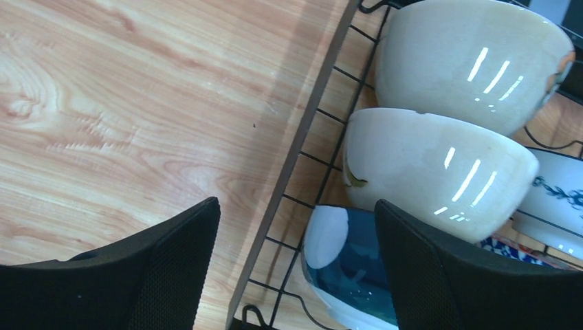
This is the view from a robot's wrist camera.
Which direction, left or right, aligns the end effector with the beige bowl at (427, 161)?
right
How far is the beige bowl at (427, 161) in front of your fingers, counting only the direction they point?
roughly 0.7 inches
